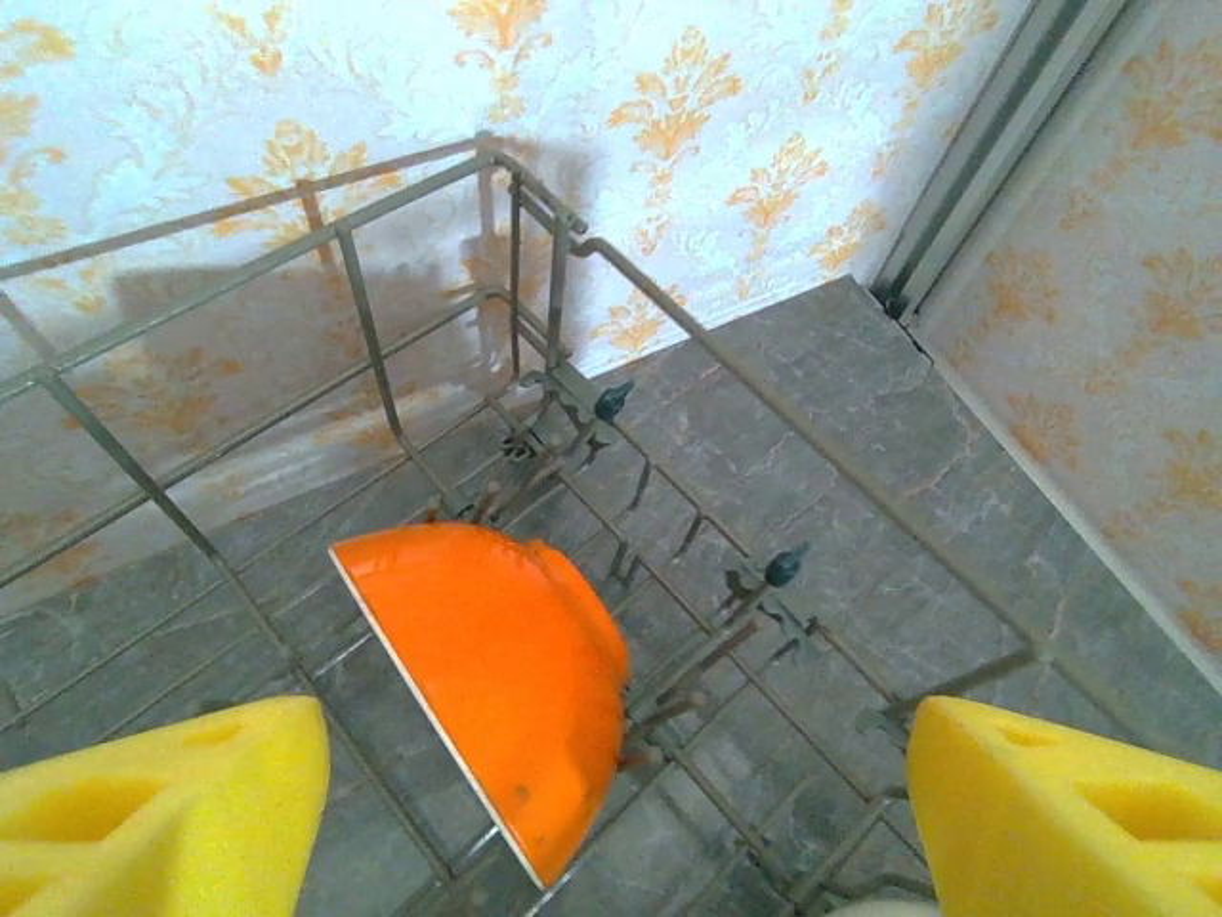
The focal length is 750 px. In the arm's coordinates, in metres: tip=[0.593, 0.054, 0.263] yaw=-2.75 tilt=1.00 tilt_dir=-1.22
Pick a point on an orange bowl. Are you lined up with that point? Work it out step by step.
Orange bowl: pixel (501, 669)
Spot straight below the gripper: (588, 820)
Gap right in the image ≈ -0.024 m
Gap up in the image ≈ 0.031 m
Image right, in the arm's axes = (cos(yaw), sin(yaw)) = (cos(-2.75), sin(-2.75)) = (-0.924, -0.382)
Image up, in the arm's axes = (-sin(yaw), cos(yaw)) = (0.382, -0.924)
Move = gap right × image right + gap up × image up = -0.024 × (-0.924, -0.382) + 0.031 × (0.382, -0.924) = (0.034, -0.019) m
Goal = tip + move = (0.593, 0.054) + (0.034, -0.019) = (0.627, 0.035) m
Distance to move = √(0.034² + (-0.019)²) = 0.039 m
Lined up (within 0.02 m)? 0.039 ≥ 0.02, so no
